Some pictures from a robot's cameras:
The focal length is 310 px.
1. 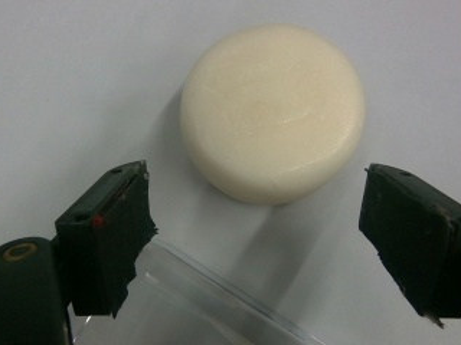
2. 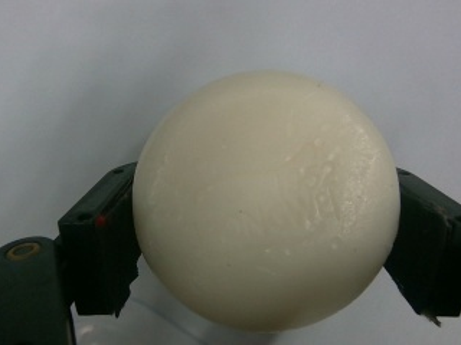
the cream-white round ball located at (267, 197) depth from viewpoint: 6.6 centimetres
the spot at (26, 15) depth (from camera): 12.3 centimetres
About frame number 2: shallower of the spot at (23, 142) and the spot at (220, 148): The spot at (220, 148)
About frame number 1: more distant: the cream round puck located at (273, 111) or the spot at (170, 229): The spot at (170, 229)
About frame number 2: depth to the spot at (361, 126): 7.1 centimetres
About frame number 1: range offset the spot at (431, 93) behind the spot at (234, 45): 3.3 centimetres
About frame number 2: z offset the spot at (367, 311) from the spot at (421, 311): 4.5 centimetres
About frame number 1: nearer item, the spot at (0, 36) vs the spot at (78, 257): The spot at (78, 257)
